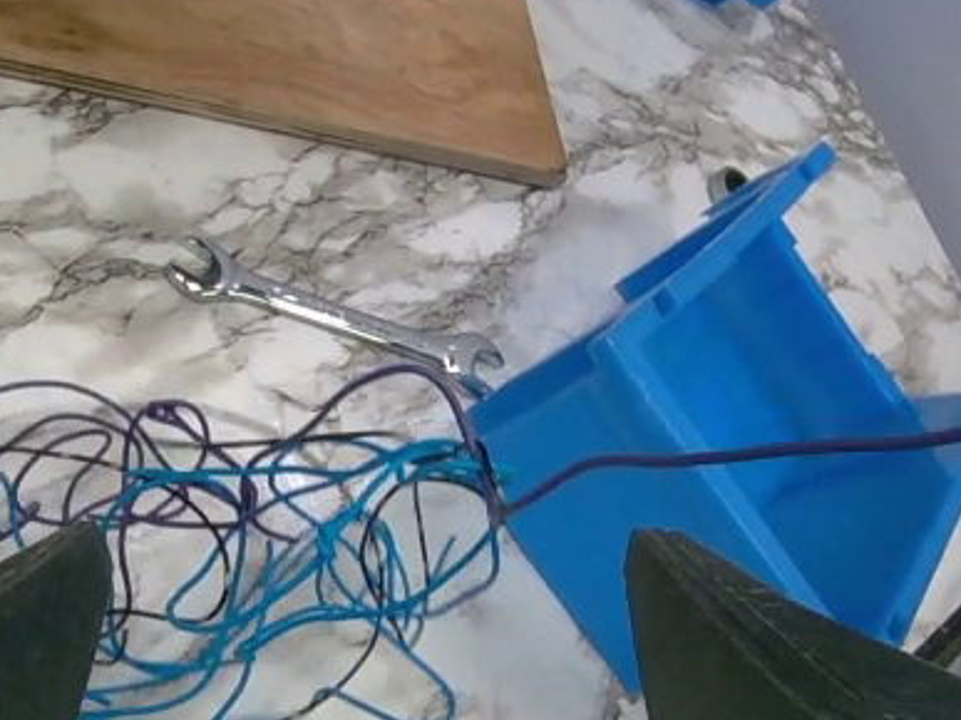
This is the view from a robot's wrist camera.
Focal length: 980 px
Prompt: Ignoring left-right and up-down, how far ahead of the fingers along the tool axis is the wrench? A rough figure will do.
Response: 0.20 m.

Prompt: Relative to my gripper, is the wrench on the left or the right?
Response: Left.

